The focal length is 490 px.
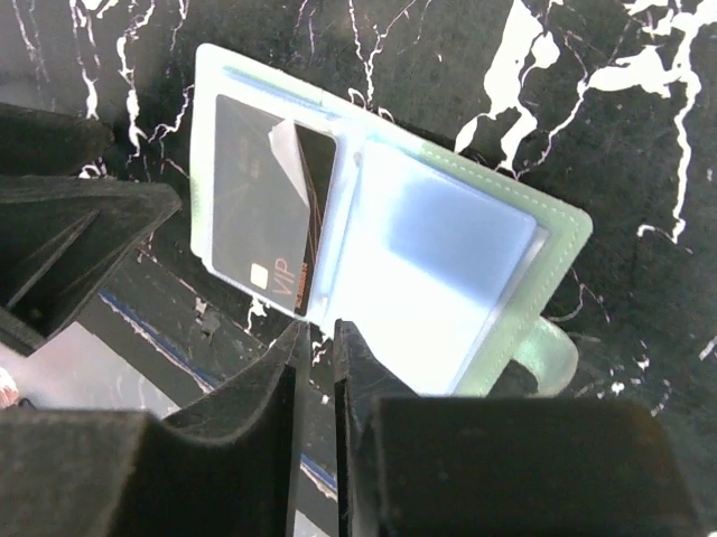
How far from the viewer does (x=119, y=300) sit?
1.114ft

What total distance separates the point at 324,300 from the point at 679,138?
0.136m

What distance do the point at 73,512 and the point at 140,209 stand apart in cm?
19.1

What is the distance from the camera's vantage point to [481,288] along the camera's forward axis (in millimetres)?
166

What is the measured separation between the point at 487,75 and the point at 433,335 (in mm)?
93

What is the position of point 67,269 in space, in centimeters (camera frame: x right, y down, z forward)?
(-11.6, 0.0, 18.9)

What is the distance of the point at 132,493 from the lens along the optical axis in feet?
0.108

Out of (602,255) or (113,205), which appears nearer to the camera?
(602,255)

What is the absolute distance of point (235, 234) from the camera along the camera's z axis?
214 mm

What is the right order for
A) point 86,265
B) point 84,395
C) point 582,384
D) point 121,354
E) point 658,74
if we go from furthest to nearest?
point 84,395 → point 121,354 → point 86,265 → point 582,384 → point 658,74

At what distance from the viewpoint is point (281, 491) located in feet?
0.278

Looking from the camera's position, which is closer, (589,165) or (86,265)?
(589,165)

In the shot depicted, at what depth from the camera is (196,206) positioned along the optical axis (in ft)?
0.740

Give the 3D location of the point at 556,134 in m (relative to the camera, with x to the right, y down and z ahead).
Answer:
(0.058, -0.039, 0.143)

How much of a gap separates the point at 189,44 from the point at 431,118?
0.112 m

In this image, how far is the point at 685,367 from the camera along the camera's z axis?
0.152 meters

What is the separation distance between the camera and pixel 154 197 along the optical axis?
202 mm
